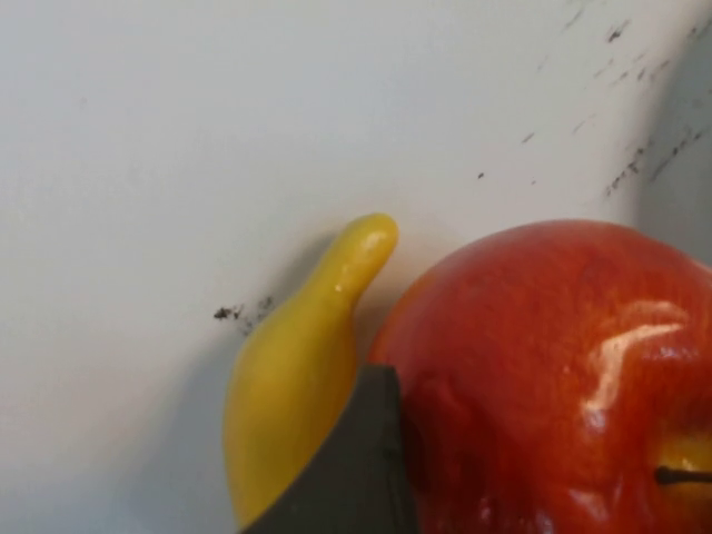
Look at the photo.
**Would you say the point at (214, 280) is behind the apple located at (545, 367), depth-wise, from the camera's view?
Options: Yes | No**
Yes

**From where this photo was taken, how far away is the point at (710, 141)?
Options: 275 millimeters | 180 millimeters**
180 millimeters

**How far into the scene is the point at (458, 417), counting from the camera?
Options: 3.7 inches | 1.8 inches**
3.7 inches

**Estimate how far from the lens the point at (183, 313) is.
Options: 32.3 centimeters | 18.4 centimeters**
18.4 centimeters

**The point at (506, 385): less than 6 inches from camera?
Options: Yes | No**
Yes

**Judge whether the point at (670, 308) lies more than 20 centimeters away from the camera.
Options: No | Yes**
No

